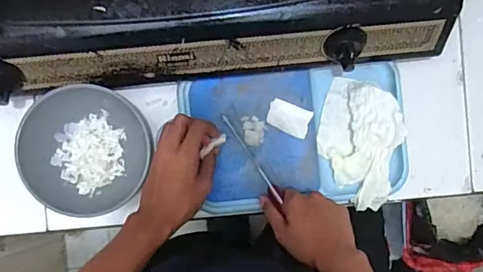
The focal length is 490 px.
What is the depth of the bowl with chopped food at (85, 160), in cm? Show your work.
Opposite edges: (14, 149), (153, 149)
Real size: about 18.2 cm
Size in pixels = 153 - 14 = 139 px
Distance from the camera = focal length * real size / size in pixels = 490 * 18.2 / 139 = 64.2 cm
